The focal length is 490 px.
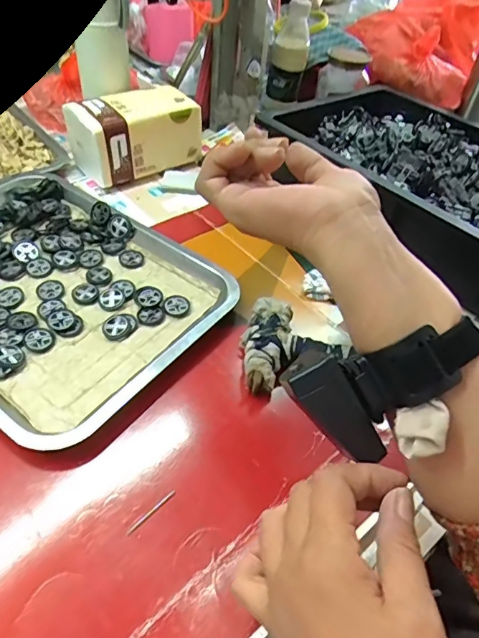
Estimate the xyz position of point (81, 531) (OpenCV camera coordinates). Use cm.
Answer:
(-11.3, 15.1, 34.6)

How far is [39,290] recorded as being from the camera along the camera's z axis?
504 millimetres

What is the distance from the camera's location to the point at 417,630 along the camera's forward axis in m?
0.209

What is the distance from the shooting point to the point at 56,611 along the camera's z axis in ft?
1.020

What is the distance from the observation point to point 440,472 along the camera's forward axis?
10.37 inches

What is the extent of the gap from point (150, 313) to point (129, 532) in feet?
0.702

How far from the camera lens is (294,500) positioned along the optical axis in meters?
0.275

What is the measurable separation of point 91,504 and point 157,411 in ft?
0.306

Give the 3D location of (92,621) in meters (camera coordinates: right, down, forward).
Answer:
(-0.094, 0.193, 0.310)

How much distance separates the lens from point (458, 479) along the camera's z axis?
0.260m

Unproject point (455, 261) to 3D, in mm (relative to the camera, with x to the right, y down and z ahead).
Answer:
(230, -62, 517)

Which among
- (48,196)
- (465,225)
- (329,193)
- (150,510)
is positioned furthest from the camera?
(48,196)

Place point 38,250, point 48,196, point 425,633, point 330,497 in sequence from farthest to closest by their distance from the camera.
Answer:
1. point 48,196
2. point 38,250
3. point 330,497
4. point 425,633

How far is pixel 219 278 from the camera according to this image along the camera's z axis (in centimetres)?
51.4

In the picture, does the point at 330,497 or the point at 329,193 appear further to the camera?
the point at 329,193

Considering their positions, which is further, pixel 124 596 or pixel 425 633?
pixel 124 596

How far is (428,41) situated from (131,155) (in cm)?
49.7

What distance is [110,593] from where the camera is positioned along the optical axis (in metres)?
0.321

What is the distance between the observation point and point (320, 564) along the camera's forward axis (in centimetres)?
22.7

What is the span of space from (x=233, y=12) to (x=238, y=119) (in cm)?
14.1

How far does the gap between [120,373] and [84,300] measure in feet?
0.346

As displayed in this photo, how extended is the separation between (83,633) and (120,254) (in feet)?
1.201

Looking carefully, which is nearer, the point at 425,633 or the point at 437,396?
the point at 425,633
